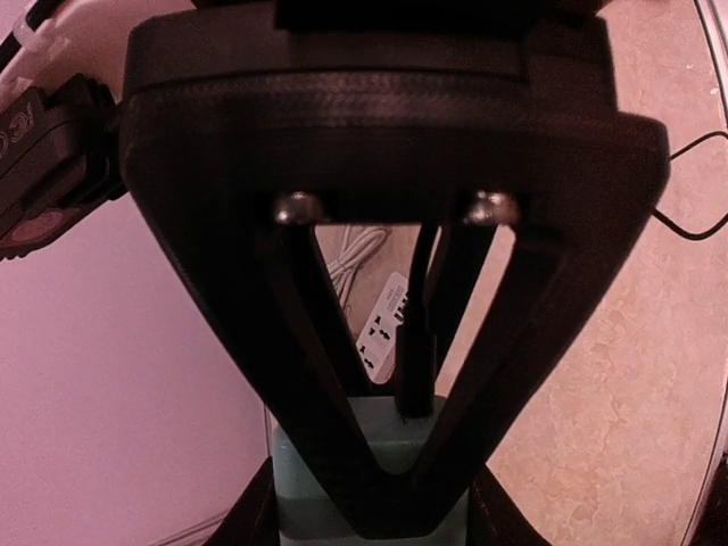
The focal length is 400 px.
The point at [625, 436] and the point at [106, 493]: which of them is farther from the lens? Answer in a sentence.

Comparing the point at [106, 493] and the point at [625, 436], the more distant object is the point at [106, 493].

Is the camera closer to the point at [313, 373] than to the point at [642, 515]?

Yes

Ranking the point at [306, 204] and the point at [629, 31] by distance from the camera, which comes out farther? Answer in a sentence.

Between the point at [306, 204] and the point at [629, 31], the greater distance from the camera belongs to the point at [629, 31].

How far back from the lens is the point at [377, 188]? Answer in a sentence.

In this image, the depth of the point at [377, 188] is roughly 0.038 meters.

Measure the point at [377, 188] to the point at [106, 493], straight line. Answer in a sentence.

The distance from the point at [377, 188] to the point at [106, 493] is 0.737 meters.

